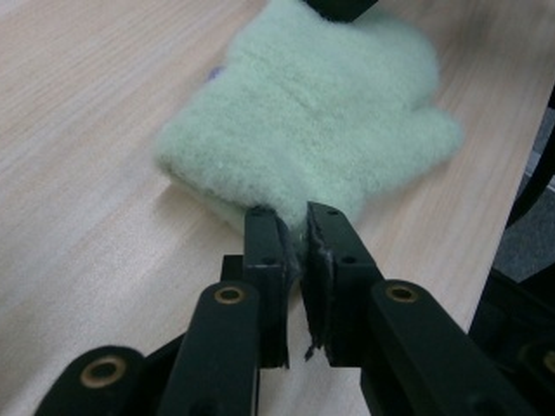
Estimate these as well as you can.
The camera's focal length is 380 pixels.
The spot at pixel (33, 136) vs the spot at pixel (524, 52): is the first one nearer the camera? Write 1 for yes and 0 for no.
1
Need the farther of the spot at pixel (483, 47) and the spot at pixel (127, 285) from the camera.
the spot at pixel (483, 47)
Is the distance from the camera to the spot at pixel (335, 172) greater than the distance to the spot at pixel (99, 47)? Write 1 for yes and 0 for no.
0
So how far away from us is the spot at pixel (160, 236) in this picture? Round it.
4 inches
dist the spot at pixel (127, 285) to the spot at pixel (483, 47)? Round it.
7 inches
